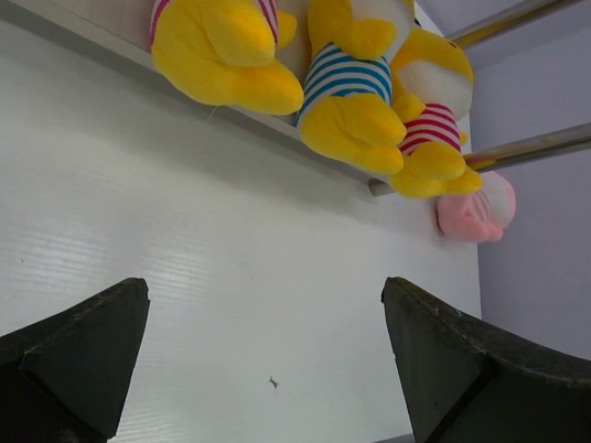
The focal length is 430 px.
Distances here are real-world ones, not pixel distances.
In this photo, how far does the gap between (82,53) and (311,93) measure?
0.551 ft

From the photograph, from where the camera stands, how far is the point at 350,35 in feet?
1.073

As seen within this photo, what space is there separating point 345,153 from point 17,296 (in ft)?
0.817

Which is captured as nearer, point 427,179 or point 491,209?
point 427,179

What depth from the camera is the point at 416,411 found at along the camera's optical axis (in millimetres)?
117

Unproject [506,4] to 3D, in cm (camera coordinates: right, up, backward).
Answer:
(38.0, 38.9, -79.7)

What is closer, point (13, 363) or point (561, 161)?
point (13, 363)

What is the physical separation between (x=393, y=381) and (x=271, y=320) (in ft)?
0.736

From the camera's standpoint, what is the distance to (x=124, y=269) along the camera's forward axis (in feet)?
0.978

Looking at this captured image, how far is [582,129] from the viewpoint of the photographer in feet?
1.350

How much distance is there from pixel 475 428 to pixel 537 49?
1.000 metres

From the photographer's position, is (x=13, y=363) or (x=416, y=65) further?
(x=416, y=65)

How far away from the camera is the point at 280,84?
10.33 inches

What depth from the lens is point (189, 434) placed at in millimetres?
314

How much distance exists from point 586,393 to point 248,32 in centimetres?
20.5

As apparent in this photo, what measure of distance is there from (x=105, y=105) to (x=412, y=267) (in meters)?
0.458

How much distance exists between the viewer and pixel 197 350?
332 millimetres

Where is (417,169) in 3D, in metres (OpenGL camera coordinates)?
(0.117, 0.050, -0.422)

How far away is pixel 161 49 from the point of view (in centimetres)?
24.3

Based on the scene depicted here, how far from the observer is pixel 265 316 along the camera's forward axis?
15.36 inches

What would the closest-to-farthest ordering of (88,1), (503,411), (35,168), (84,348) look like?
1. (503,411)
2. (84,348)
3. (88,1)
4. (35,168)

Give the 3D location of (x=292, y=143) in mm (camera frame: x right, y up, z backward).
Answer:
(-3, 82, -460)

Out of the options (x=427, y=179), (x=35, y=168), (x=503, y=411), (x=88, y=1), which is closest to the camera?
(x=503, y=411)
